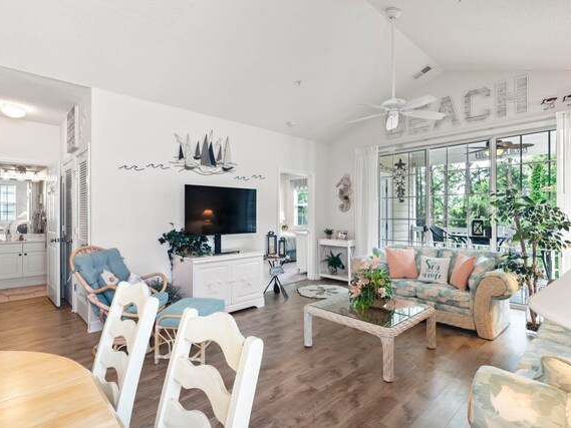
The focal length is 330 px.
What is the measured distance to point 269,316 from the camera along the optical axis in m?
4.26

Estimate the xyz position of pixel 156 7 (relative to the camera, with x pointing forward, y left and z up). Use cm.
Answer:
(291, 116, 186)

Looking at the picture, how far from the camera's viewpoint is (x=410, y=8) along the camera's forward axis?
3356 mm

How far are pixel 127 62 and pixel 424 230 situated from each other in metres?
4.91

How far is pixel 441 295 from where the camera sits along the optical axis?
12.4 ft

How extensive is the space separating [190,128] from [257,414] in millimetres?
3739

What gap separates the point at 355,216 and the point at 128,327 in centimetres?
529

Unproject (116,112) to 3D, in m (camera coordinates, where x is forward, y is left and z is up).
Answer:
(3.94, 2.05, 1.23)

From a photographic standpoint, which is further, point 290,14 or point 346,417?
point 290,14

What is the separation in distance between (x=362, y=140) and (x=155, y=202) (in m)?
3.97

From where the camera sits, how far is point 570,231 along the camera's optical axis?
400cm

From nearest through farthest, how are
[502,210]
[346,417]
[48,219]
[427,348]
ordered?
1. [346,417]
2. [427,348]
3. [502,210]
4. [48,219]

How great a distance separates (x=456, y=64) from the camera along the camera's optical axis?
15.7 feet

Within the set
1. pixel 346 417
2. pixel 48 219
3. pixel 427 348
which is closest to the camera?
pixel 346 417

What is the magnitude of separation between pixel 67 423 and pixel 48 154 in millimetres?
5385

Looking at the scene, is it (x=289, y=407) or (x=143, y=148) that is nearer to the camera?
(x=289, y=407)

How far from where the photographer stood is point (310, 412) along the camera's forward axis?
2212mm

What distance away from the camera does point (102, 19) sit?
9.57 feet

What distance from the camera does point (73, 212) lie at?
4314mm

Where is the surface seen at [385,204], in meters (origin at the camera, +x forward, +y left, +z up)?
(6.06, -1.87, 0.17)

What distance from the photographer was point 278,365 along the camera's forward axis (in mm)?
2876

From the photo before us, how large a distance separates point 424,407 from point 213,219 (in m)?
3.32

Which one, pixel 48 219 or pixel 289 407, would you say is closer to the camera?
pixel 289 407
